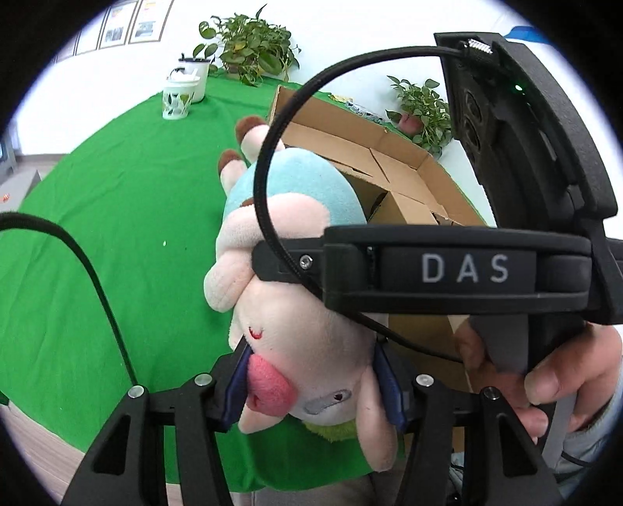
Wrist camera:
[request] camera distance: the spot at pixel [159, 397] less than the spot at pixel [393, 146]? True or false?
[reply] True
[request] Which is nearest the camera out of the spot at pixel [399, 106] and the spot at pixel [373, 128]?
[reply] The spot at pixel [373, 128]
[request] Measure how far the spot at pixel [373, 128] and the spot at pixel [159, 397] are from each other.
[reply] 22.7 inches
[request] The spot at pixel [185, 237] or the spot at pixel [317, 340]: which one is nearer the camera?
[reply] The spot at pixel [317, 340]
